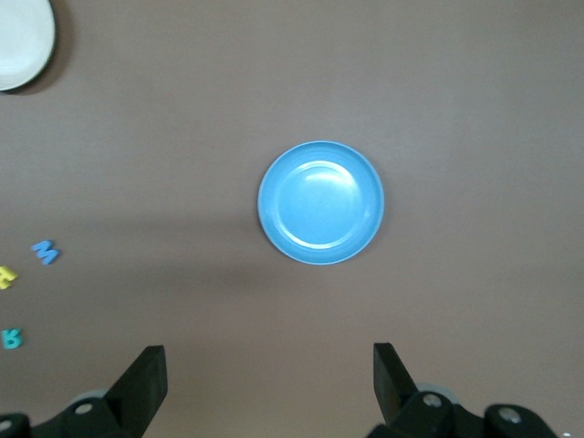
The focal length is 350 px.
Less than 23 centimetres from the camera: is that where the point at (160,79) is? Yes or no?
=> No.
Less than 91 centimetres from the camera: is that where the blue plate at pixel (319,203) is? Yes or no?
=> Yes.
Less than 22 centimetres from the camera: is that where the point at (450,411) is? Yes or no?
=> Yes.
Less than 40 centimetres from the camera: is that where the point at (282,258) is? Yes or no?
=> No.
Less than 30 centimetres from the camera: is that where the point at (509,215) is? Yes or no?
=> No.
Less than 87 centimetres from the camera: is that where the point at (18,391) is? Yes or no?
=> Yes.
